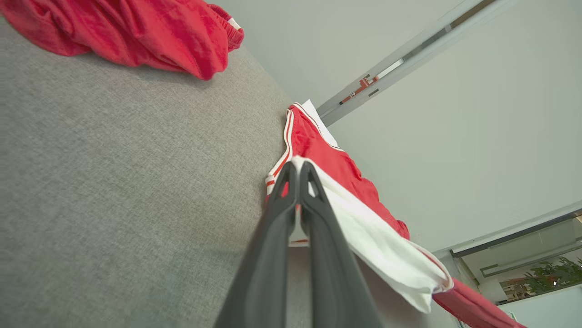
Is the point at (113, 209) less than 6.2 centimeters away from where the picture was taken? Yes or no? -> No
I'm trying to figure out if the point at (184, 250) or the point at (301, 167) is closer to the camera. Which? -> The point at (301, 167) sits closer.
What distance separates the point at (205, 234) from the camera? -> Its depth is about 16.2 centimeters.
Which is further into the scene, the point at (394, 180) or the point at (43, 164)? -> The point at (394, 180) is more distant.
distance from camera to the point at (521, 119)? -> It's 71.8 centimeters away.
